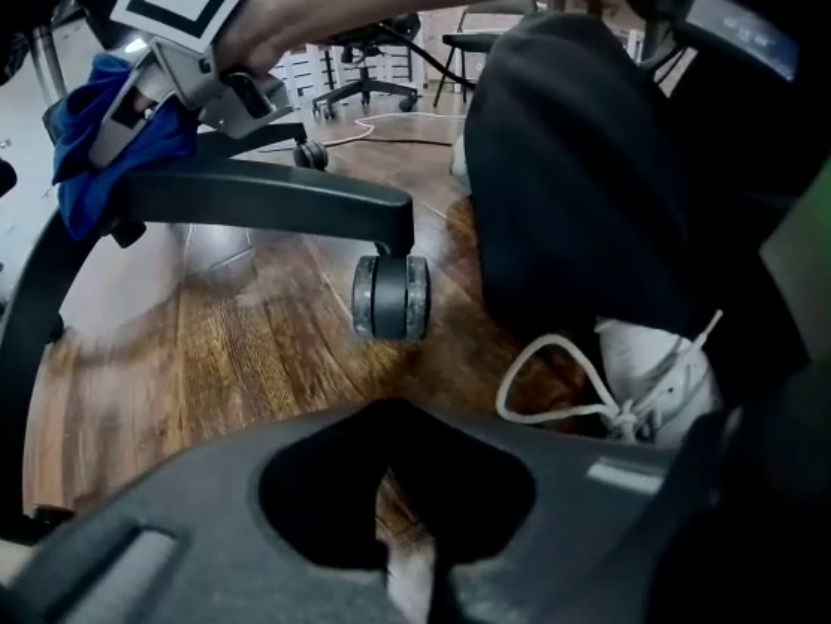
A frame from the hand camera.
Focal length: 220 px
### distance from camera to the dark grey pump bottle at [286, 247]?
There isn't a dark grey pump bottle in this view.

